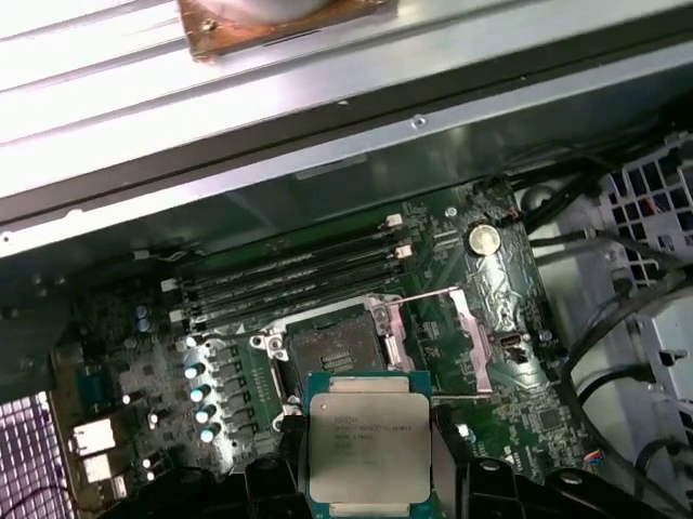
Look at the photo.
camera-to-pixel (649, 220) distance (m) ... 0.26
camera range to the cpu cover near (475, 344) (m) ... 0.23
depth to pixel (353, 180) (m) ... 0.21
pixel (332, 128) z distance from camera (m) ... 0.14
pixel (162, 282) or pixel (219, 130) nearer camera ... pixel (162, 282)
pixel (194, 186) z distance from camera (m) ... 0.14
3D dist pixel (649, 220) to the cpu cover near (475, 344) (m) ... 0.14
